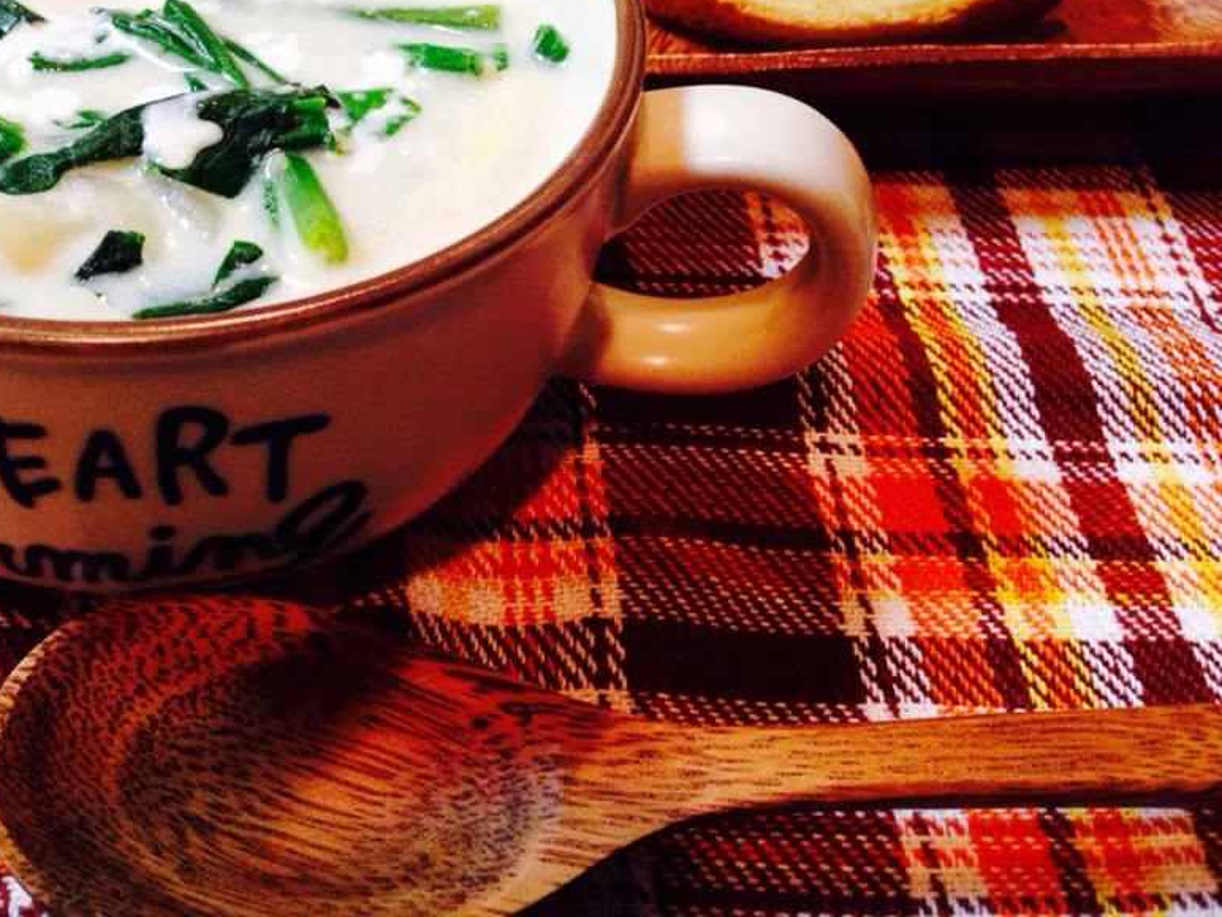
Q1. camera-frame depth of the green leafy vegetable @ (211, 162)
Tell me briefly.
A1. Maybe 25.7 cm.

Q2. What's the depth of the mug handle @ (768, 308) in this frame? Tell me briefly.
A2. Roughly 26.7 cm from the viewpoint.

